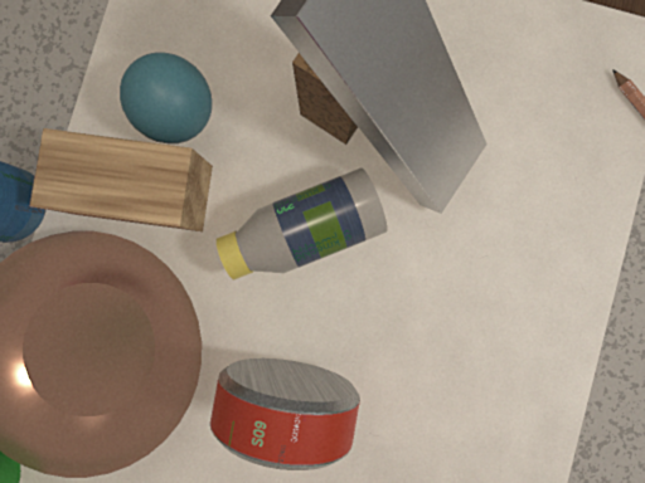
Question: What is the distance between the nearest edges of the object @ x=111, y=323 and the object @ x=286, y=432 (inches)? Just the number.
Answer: 1.0

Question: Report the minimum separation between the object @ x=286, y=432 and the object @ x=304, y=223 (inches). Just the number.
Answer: 2.0

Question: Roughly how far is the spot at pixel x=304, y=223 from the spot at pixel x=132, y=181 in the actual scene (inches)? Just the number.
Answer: 4.2

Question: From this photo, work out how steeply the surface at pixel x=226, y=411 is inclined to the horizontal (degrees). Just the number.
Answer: 46

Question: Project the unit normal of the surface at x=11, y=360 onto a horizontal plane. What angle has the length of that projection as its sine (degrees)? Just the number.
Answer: 26

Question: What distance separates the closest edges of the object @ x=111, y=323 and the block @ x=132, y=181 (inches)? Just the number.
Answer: 0.4

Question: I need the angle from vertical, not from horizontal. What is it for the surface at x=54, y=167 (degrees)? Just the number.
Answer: 90

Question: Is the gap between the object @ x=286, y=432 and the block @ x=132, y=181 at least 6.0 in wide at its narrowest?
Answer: Nope.

